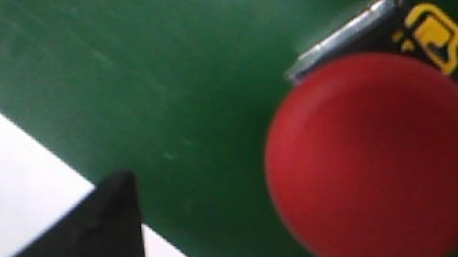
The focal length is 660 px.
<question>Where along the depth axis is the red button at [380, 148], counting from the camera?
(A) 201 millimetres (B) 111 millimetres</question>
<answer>B</answer>
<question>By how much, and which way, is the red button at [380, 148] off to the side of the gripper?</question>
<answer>right 10 millimetres</answer>
